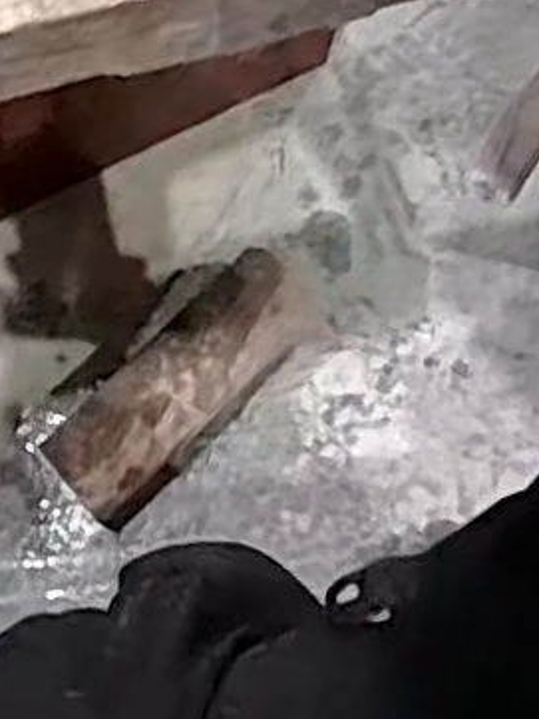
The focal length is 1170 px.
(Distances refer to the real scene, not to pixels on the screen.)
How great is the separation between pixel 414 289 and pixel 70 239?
13.29 inches

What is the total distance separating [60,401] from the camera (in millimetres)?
1111

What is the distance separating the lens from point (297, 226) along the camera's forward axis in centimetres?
117.1

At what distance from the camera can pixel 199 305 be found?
1055mm

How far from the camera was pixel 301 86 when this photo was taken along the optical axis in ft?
3.87

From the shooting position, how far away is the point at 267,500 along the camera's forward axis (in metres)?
1.10

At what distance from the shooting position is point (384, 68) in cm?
119.2

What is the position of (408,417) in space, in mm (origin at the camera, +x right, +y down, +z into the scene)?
(129, 51, 1136)

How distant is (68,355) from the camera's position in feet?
3.67

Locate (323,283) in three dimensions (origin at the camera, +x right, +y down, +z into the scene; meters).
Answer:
(0.051, -0.074, 1.146)

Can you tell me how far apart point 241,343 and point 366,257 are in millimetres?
178

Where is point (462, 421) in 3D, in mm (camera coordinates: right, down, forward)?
(178, 55, 1139)

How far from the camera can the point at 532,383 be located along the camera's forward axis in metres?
1.15

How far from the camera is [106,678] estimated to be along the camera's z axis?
1.097 feet

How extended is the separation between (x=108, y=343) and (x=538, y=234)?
1.406ft

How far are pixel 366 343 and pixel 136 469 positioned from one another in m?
0.26
